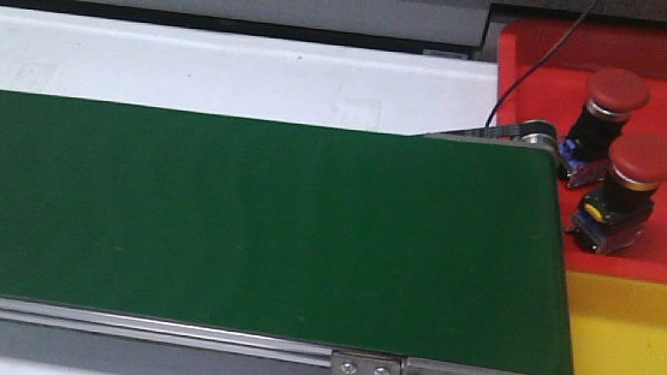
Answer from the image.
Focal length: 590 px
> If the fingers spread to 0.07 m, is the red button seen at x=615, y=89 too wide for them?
Nope
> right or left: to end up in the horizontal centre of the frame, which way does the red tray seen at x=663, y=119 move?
Left
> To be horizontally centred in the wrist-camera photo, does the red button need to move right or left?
Left
